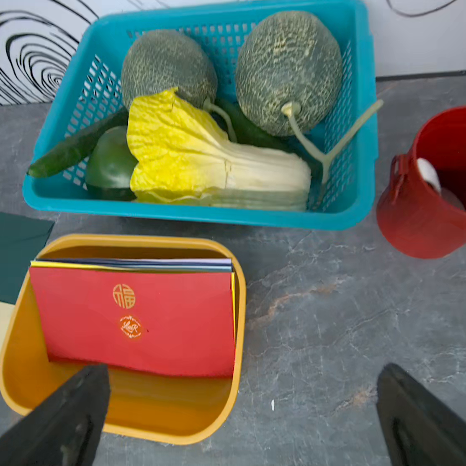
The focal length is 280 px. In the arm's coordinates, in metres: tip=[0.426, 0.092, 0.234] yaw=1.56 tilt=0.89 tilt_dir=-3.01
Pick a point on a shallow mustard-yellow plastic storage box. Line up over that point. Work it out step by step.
Shallow mustard-yellow plastic storage box: pixel (175, 410)
Spot straight below the gripper: (281, 360)
Error right in the image ~ -0.097 m
Error up in the image ~ -0.039 m
Image right, in the arm's axes = (cos(yaw), sin(yaw)) = (cos(1.56), sin(1.56)) = (0.011, 1.000)
Image up, in the arm's axes = (-sin(yaw), cos(yaw)) = (-1.000, 0.011)
Move = error right * image right + error up * image up = -0.097 * (0.011, 1.000) + (-0.039) * (-1.000, 0.011) = (0.038, -0.097) m
New position = tip + move = (0.426, 0.092) + (0.038, -0.097) = (0.464, -0.005) m
Distance to move = sqrt(0.038**2 + (-0.097)**2) = 0.104 m
Already lined up (within 0.02 m)? 0.104 >= 0.02, so no
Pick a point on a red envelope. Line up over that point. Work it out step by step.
Red envelope: pixel (155, 323)
Spot straight below the gripper: (281, 360)
Error right in the image ~ -0.122 m
Error up in the image ~ 0.032 m
Image right, in the arm's axes = (cos(yaw), sin(yaw)) = (cos(1.56), sin(1.56)) = (0.011, 1.000)
Image up, in the arm's axes = (-sin(yaw), cos(yaw)) = (-1.000, 0.011)
Move = error right * image right + error up * image up = -0.122 * (0.011, 1.000) + 0.032 * (-1.000, 0.011) = (-0.033, -0.122) m
New position = tip + move = (0.426, 0.092) + (-0.033, -0.122) = (0.393, -0.030) m
Distance to move = sqrt((-0.033)**2 + (-0.122)**2) = 0.126 m
Already lined up (within 0.02 m)? 0.126 >= 0.02, so no
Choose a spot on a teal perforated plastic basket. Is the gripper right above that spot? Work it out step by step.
Teal perforated plastic basket: pixel (220, 25)
Spot straight below the gripper: (281, 360)
Error right in the image ~ -0.053 m
Error up in the image ~ 0.361 m
Image right, in the arm's axes = (cos(yaw), sin(yaw)) = (cos(1.56), sin(1.56)) = (0.011, 1.000)
Image up, in the arm's axes = (-sin(yaw), cos(yaw)) = (-1.000, 0.011)
Move = error right * image right + error up * image up = -0.053 * (0.011, 1.000) + 0.361 * (-1.000, 0.011) = (-0.362, -0.049) m
New position = tip + move = (0.426, 0.092) + (-0.362, -0.049) = (0.064, 0.043) m
Distance to move = sqrt((-0.362)**2 + (-0.049)**2) = 0.365 m
Lined up (within 0.02 m)? 0.365 >= 0.02, so no
